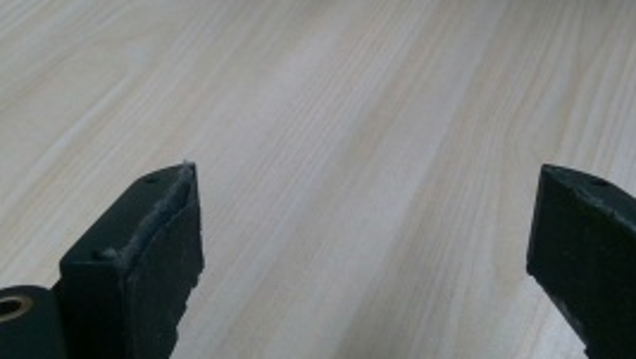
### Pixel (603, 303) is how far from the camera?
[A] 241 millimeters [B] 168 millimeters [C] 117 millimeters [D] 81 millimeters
[D]

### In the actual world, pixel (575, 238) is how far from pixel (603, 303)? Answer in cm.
1.1 centimeters.

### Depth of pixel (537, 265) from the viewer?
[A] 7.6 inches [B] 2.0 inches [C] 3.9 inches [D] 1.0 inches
[C]

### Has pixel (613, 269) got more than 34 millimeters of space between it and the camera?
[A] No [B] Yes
[B]

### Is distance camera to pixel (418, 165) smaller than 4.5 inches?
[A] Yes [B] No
[B]

